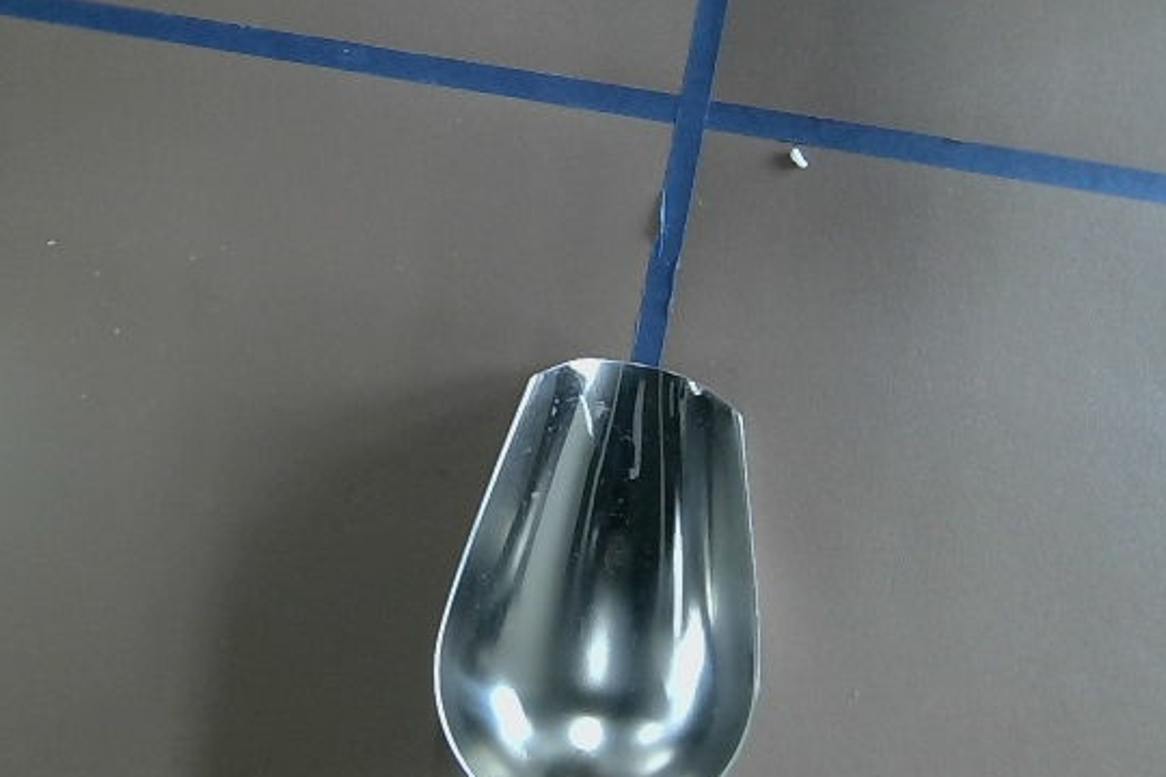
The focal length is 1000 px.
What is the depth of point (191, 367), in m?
0.35
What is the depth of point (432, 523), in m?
0.34
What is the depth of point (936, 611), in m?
0.33
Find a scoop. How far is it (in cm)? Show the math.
Position in the image: (597, 639)
Endpoints: (437, 644), (756, 644)
Apparent span = 756 - 437 = 319 px
Actual span ≈ 10.0 cm
Depth = focal length · actual span / apparent span = 1000 · 10.0 / 319 = 31.3 cm
